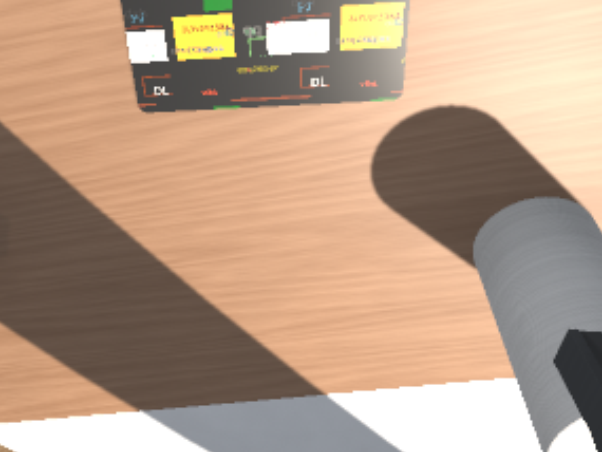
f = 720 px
[request] depth of the surface at (104,398)
1) 17.1 centimeters
2) 32.5 centimeters
[reply] 2
[request] How far away does the cylinder @ (552,294) sit from the point where this was shot?
1) 13.2 centimeters
2) 22.8 centimeters
[reply] 2
[request] Out of the surface at (322,72) and the surface at (396,298), which one is the farther away?
1) the surface at (396,298)
2) the surface at (322,72)
[reply] 1
[request] How far is the surface at (360,55) located from the cylinder @ (552,294)?
1) 4.3 centimeters
2) 19.8 centimeters
3) 9.2 centimeters
[reply] 3
[request] Distance from camera to the card @ (269,20): does it exceed 10 centimeters?
1) No
2) Yes
[reply] 2
[request] How far back from the lens is the surface at (91,39)?
1) 10.5 centimeters
2) 21.8 centimeters
[reply] 2
[request] How far does the surface at (24,20) sit from the card @ (269,20)?
1) 11.1 centimeters
2) 5.3 centimeters
3) 7.7 centimeters
[reply] 3
[request] In terms of distance from the camera, does the surface at (360,55) exceed the surface at (374,237)?
1) Yes
2) No
[reply] 2
